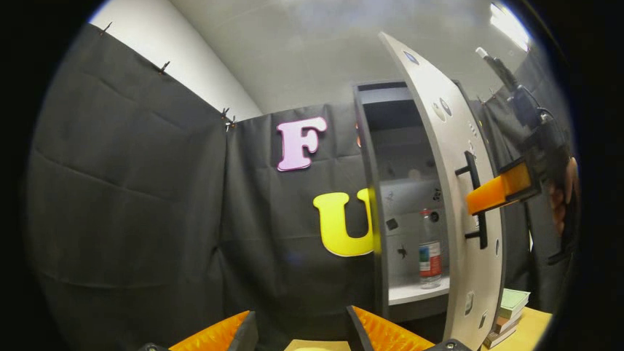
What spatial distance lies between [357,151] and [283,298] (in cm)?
88.5

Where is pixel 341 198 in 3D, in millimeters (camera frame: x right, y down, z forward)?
(134, 118, 1050)

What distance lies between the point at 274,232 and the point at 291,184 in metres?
0.284

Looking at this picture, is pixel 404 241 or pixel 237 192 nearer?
pixel 404 241

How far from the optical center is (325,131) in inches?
48.87

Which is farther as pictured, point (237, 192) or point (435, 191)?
point (237, 192)

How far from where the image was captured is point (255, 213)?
1.147m

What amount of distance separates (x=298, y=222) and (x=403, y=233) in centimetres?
49.7

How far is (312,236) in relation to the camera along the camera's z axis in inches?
40.14

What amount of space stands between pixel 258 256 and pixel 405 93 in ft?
3.319

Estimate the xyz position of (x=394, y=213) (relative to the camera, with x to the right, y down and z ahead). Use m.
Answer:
(0.297, 0.150, 0.785)

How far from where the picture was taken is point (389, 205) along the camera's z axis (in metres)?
0.803

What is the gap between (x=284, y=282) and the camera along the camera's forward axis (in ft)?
3.174

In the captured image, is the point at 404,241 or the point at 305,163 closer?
the point at 404,241

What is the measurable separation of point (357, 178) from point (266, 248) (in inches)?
23.06

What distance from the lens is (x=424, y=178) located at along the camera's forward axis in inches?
31.48

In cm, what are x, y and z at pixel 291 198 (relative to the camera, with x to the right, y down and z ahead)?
(-9.9, 12.7, 112.6)

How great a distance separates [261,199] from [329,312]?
72.4 cm

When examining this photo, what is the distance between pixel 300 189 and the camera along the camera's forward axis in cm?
113.4

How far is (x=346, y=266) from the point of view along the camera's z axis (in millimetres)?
924

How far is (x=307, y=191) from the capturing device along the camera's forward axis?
1.118 meters
